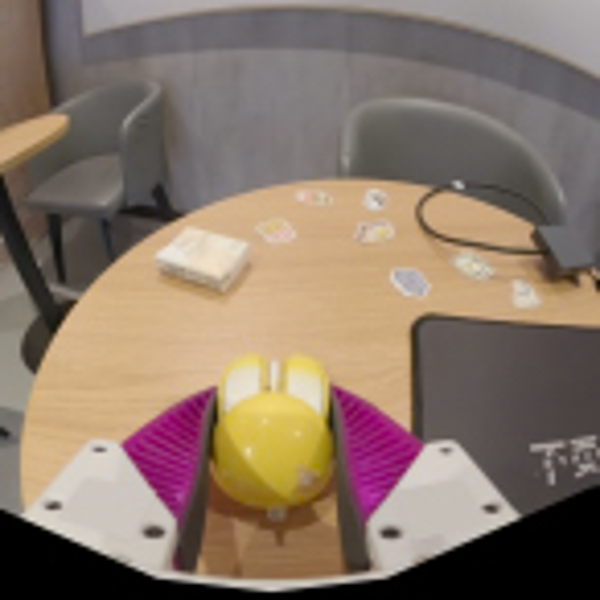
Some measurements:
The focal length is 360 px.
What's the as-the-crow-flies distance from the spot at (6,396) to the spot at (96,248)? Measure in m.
0.900 m
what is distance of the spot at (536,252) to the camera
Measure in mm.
298 mm
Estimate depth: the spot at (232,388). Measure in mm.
148 mm
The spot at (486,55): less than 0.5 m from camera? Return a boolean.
False
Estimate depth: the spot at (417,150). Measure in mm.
930 mm
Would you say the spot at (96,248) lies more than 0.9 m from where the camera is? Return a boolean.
True
